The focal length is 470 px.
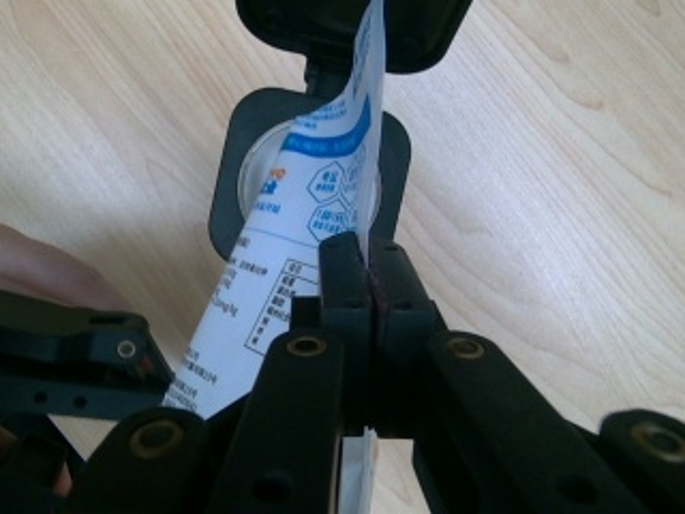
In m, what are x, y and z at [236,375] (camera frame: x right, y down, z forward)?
(-0.030, 0.034, 0.132)

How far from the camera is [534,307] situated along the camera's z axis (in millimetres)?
274

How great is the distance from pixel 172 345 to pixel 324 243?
7.35 inches

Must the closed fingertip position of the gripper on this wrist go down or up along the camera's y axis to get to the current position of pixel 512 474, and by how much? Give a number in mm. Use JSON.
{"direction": "down", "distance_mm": 17}

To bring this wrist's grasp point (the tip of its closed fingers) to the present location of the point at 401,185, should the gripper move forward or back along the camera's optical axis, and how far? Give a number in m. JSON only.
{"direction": "forward", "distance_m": 0.073}

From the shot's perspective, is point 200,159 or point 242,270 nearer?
point 242,270

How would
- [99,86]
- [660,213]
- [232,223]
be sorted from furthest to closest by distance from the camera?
[660,213]
[99,86]
[232,223]

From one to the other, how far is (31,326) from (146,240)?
0.490ft

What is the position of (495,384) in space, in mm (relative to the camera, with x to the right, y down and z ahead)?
(21, 18, 66)

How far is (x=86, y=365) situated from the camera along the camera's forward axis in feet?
0.428

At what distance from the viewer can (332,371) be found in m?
0.067

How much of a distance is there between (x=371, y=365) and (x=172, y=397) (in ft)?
0.252

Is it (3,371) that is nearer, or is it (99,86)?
(3,371)

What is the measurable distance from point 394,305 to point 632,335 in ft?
0.843

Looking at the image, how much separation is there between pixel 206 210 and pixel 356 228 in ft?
0.536

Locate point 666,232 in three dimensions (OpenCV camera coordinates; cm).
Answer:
(18.7, -1.4, 27.7)

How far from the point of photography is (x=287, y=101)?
18.1 centimetres

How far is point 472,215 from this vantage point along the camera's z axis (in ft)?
0.887

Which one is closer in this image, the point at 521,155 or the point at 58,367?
the point at 58,367

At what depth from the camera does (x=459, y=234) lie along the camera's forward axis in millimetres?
270

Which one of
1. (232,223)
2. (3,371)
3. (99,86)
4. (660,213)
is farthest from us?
(660,213)

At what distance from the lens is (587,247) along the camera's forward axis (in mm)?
275

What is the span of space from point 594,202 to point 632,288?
2.16 inches

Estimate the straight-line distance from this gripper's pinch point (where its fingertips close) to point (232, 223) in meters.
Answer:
0.086

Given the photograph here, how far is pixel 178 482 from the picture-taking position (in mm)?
49

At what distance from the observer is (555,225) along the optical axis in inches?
10.77

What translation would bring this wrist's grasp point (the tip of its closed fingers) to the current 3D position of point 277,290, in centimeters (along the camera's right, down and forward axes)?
(-2.1, 0.2, 1.2)
